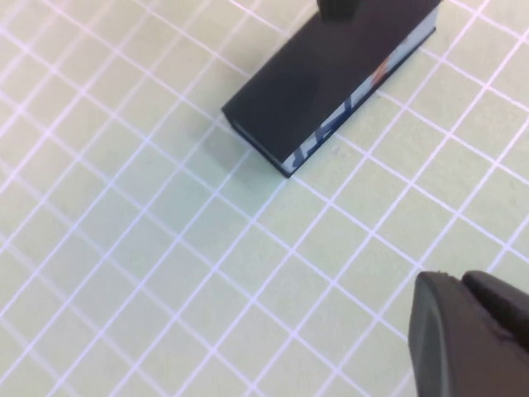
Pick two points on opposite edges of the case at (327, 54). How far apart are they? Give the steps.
Physical size ≈ 7.2 cm
Edges: (300, 28), (369, 95)
Apparent size = sqrt((369 - 300)^2 + (95 - 28)^2) = 96 px
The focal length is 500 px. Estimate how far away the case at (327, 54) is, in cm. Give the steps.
Depth = focal length * physical size / apparent size = 500 * 7.2 / 96 = 37.5 cm
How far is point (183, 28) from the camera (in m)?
0.444
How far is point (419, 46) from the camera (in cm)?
39.1
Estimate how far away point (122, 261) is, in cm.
40.7
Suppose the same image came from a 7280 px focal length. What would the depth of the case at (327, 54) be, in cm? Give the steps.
Depth = focal length * physical size / apparent size = 7280 * 7.2 / 96 = 546.0 cm
